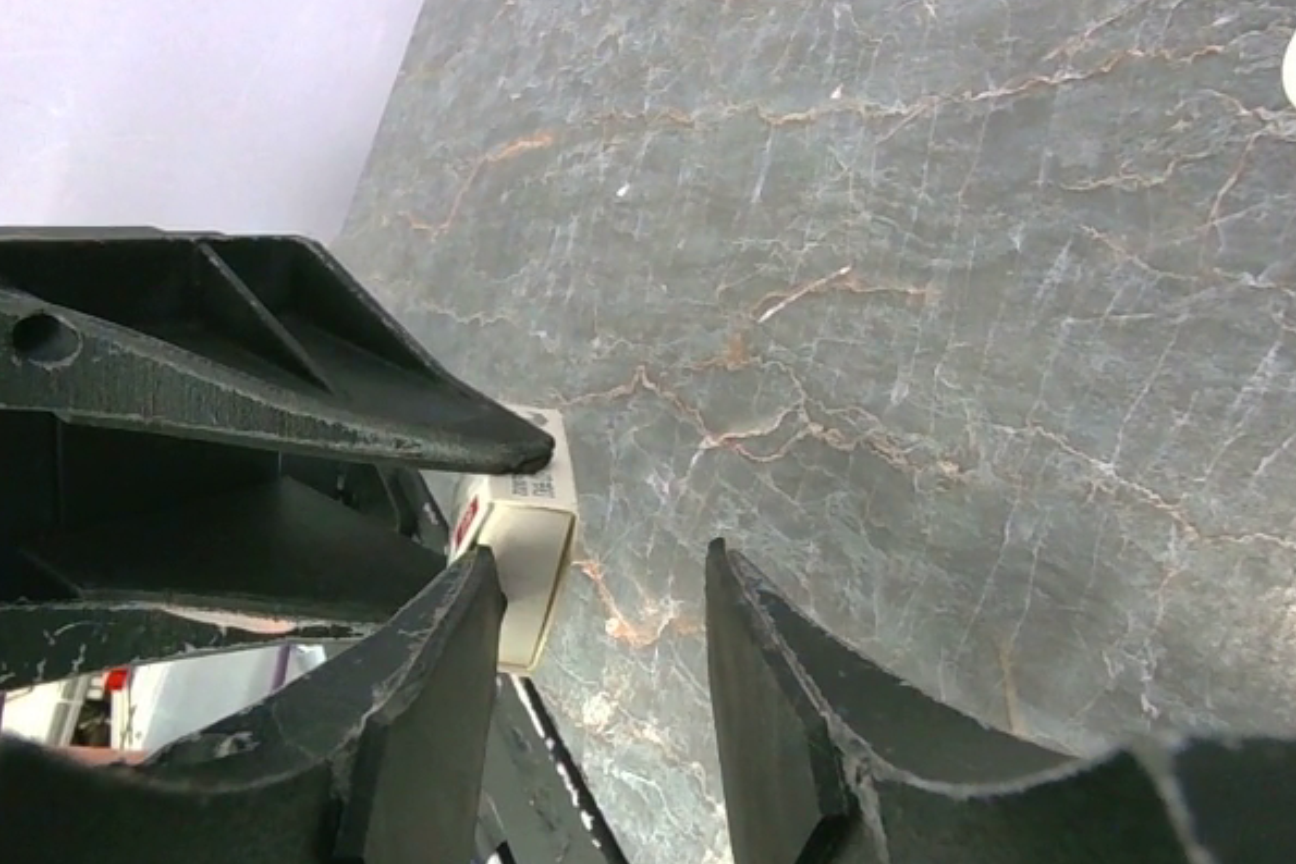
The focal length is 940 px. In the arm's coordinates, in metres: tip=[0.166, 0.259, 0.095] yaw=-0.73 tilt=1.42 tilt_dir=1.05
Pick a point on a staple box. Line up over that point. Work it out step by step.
Staple box: pixel (515, 512)
Where the gripper would land: (939, 643)
Error right in the image: about -0.005 m
Error up in the image: about 0.007 m
Image right, in the arm's axes = (cos(yaw), sin(yaw)) = (cos(-0.73), sin(-0.73)) = (0.745, -0.667)
Image up, in the arm's axes = (-sin(yaw), cos(yaw)) = (0.667, 0.745)
Move = error right * image right + error up * image up = -0.005 * (0.745, -0.667) + 0.007 * (0.667, 0.745) = (0.001, 0.009) m
Goal = tip + move = (0.166, 0.259) + (0.001, 0.009) = (0.167, 0.268) m
Distance to move = sqrt(0.001^2 + 0.009^2) = 0.009 m
Lined up already (within 0.02 m)? 0.009 < 0.02, so yes
